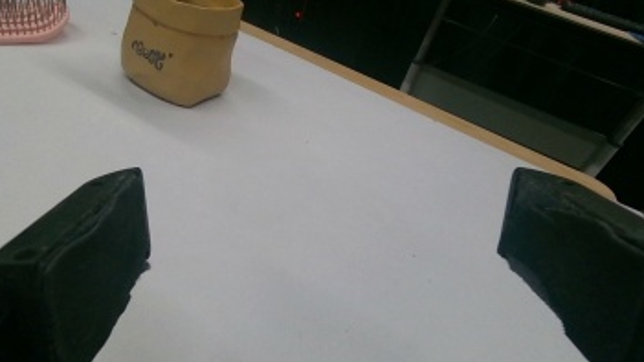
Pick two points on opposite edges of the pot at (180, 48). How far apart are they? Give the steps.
Real size ≈ 8.1 cm
Edge pixels: (127, 21), (239, 23)
Size in the image = √((239 − 127)² + (23 − 21)²) = 112 px
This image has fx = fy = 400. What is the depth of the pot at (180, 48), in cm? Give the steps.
Depth = focal length × real size / size in the image = 400 × 8.1 / 112 = 28.9 cm
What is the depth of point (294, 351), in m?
0.17
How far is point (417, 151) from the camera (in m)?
0.34
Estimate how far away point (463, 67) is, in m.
1.65
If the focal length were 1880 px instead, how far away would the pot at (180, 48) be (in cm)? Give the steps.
Depth = focal length × real size / size in the image = 1880 × 8.1 / 112 = 136.0 cm
